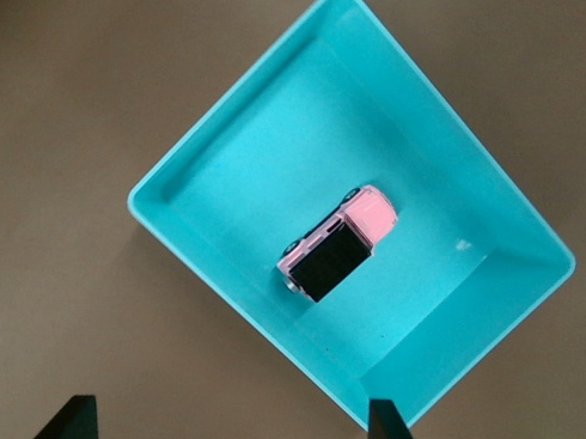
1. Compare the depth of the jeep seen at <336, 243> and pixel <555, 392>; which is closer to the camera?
jeep seen at <336, 243>
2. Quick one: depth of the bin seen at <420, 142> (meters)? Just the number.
0.474
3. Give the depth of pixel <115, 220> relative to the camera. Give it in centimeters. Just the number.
45.3
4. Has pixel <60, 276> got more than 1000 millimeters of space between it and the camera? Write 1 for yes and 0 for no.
0
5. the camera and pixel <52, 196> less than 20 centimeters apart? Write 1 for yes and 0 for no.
0
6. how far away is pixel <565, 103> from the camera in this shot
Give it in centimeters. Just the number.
50.8
